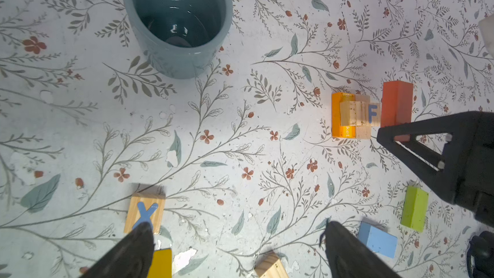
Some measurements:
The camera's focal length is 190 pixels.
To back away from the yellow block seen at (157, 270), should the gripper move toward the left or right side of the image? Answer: right
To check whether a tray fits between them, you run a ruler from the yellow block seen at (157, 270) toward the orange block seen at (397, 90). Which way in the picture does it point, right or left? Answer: right
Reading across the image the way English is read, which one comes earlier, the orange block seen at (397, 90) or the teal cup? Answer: the teal cup
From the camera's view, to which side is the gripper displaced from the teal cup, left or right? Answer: right
